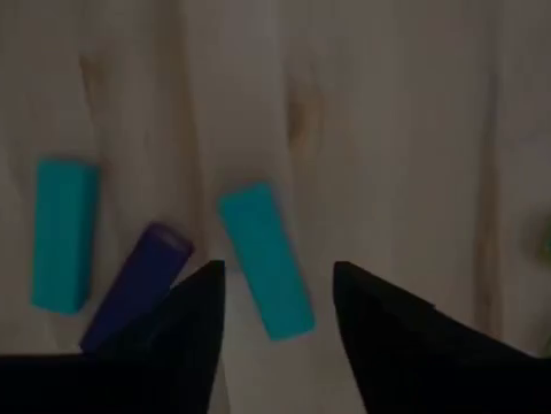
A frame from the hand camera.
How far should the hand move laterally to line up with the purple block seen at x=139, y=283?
6.2 centimetres to the left
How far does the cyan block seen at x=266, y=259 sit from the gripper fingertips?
6.3 centimetres
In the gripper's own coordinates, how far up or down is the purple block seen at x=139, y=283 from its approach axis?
4.1 centimetres down
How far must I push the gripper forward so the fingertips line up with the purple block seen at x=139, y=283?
6.1 centimetres
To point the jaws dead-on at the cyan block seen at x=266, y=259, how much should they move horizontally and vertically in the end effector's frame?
0.1 centimetres to the left, then 2.6 centimetres down
